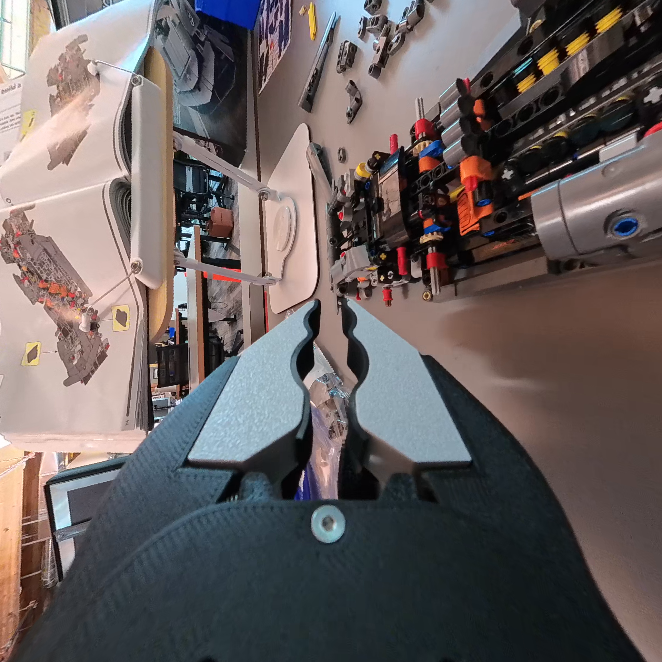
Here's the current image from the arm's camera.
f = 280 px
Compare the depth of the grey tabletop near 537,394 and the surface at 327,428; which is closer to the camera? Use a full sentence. Of the surface at 327,428 and the grey tabletop near 537,394, the one nearer the lens is the grey tabletop near 537,394.
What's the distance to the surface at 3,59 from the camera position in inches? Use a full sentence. Relative to the camera, the surface at 3,59 sits at a depth of 171.9 inches.
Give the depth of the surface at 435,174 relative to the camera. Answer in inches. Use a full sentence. The image puts the surface at 435,174 at a depth of 5.7 inches.
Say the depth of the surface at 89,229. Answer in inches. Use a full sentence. In camera coordinates, the surface at 89,229 has a depth of 10.3 inches.
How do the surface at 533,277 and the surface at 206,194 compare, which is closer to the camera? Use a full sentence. Looking at the surface at 533,277 and the surface at 206,194, what sits nearer the lens is the surface at 533,277.
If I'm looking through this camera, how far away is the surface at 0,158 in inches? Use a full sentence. Seen from the camera, the surface at 0,158 lies at a depth of 13.5 inches.
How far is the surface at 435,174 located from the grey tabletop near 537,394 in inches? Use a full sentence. The 3D distance between the surface at 435,174 and the grey tabletop near 537,394 comes to 4.8 inches.
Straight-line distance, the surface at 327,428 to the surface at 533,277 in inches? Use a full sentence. The 3D distance between the surface at 327,428 and the surface at 533,277 comes to 8.3 inches.
